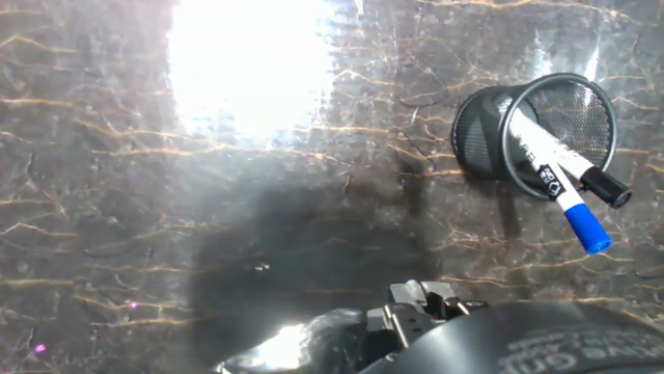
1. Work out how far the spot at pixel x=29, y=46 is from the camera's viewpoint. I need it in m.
0.358 metres.
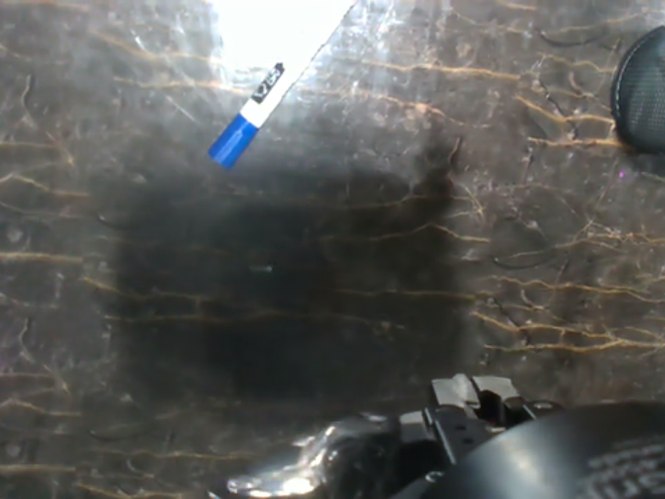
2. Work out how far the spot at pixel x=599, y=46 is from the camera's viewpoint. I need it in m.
0.389 metres.
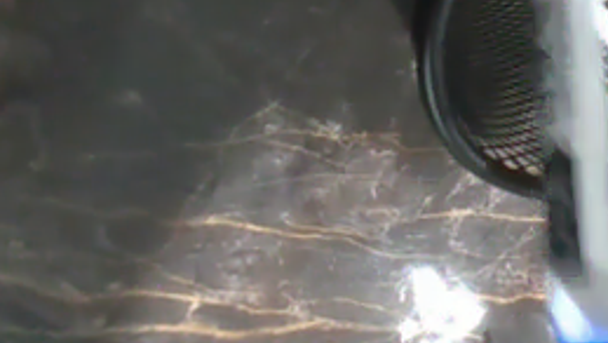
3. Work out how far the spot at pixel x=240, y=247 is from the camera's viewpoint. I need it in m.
0.344 metres.
